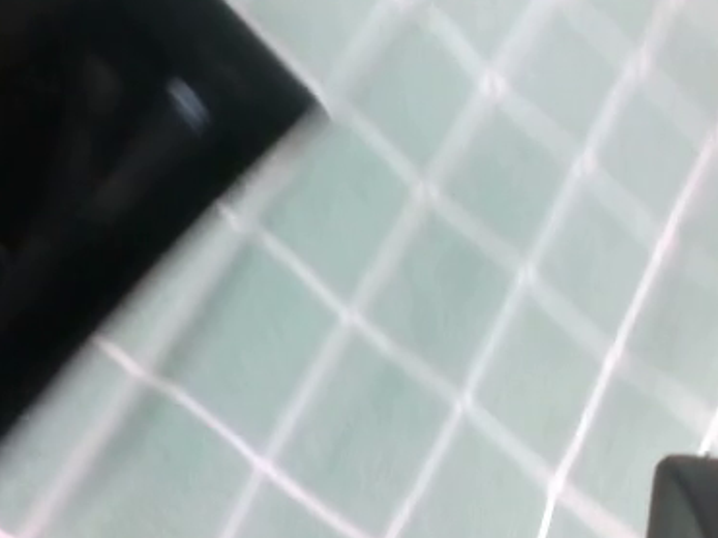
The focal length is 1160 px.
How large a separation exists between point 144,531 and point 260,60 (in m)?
0.102

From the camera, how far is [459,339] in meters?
0.280

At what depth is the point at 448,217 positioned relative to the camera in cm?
28.8

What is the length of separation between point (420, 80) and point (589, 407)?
0.301 ft

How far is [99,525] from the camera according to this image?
226mm

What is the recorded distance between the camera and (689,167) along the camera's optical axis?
33.4cm

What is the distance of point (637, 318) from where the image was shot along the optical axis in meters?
0.309

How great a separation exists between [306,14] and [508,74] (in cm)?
5.9

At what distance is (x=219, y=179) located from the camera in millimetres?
241

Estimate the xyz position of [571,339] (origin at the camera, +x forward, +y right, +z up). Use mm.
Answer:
(296, 53, -18)

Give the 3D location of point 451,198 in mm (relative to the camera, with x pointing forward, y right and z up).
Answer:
(290, 23, 17)

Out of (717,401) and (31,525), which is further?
(717,401)

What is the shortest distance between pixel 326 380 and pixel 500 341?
50 mm

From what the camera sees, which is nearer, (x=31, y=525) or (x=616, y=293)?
(x=31, y=525)

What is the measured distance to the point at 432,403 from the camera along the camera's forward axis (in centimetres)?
27.1

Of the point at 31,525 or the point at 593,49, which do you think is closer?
the point at 31,525

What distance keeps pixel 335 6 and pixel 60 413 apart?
0.123m

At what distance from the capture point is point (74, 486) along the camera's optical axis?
8.87 inches

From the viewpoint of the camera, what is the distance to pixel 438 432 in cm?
27.0

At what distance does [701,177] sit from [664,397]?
0.068m

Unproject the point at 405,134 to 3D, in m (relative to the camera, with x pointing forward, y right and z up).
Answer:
(0.288, 0.011, 0.033)
